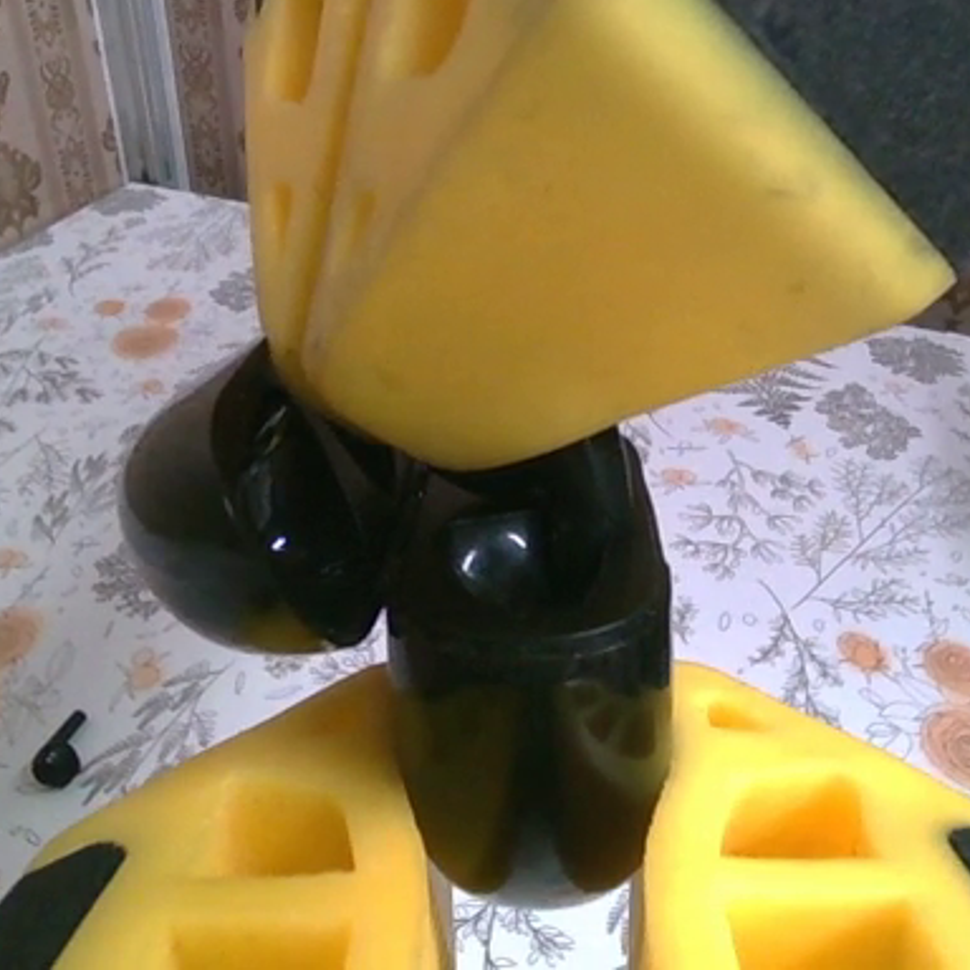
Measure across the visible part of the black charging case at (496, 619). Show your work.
Physical size ~ 4.2 cm
Opposite edges: (231, 366), (662, 777)
Apparent size = sqrt((662 - 231)**2 + (777 - 366)**2) = 596 px
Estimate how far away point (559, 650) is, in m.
0.061
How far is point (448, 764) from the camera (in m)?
0.064
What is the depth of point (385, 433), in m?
0.067
